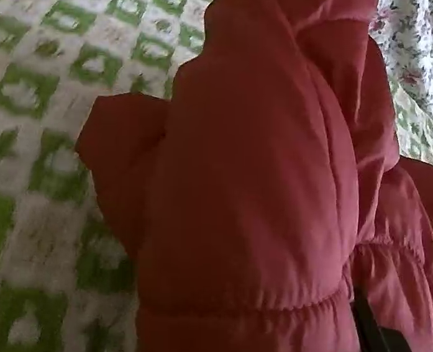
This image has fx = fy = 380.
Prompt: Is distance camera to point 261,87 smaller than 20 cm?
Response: Yes

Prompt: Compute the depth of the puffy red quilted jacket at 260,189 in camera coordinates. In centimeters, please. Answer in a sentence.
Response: From where the picture was taken, the puffy red quilted jacket at 260,189 is about 8.5 cm away.

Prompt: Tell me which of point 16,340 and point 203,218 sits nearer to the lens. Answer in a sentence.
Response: In this photo, of point 16,340 and point 203,218, the one closer to the camera is point 203,218.

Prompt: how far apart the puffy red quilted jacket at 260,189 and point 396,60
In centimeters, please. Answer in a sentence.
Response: The puffy red quilted jacket at 260,189 and point 396,60 are 64.2 cm apart.

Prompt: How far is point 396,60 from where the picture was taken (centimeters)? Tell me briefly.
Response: Point 396,60 sits 60.8 cm from the camera.

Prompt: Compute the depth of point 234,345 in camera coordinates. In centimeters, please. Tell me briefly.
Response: The camera is separated from point 234,345 by 6.9 cm.

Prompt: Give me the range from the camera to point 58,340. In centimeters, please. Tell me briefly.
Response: Looking through the camera, point 58,340 is about 16.1 cm away.

